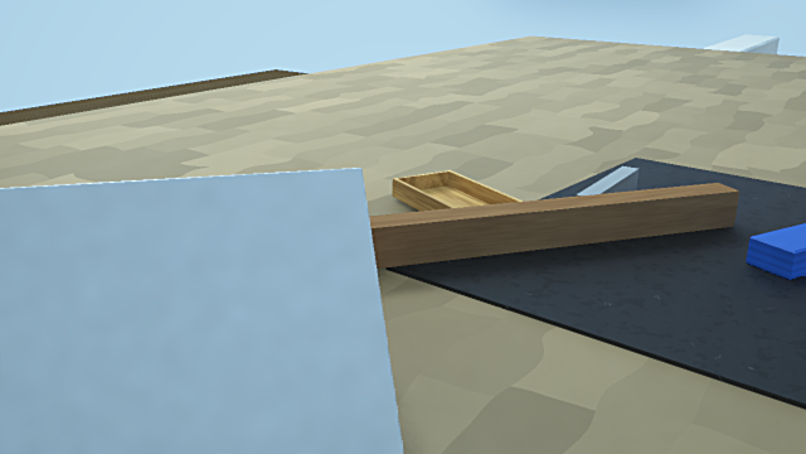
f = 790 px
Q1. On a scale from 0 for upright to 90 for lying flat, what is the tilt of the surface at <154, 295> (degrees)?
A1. 38°

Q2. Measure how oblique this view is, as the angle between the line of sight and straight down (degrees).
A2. 71°

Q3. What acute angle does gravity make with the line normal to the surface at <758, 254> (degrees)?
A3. 90°

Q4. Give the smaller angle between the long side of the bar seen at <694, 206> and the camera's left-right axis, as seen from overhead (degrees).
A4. 19°

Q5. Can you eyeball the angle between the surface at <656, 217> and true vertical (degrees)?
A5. 0°

